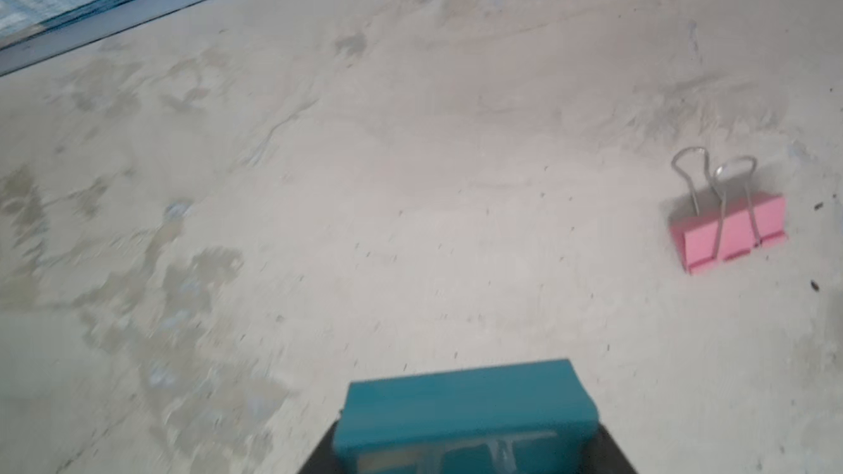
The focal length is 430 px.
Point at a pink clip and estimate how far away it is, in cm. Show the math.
Pixel: (718, 236)
Opposite edges: (702, 148), (742, 255)
Span in pixels = √((742 - 702)² + (255 - 148)²) = 114 px
True span ≈ 5.8 cm
Distance from the camera = focal length × true span / span in pixels = 430 × 5.8 / 114 = 21.9 cm
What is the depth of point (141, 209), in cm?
30.2
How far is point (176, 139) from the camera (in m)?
0.30
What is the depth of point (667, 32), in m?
0.25
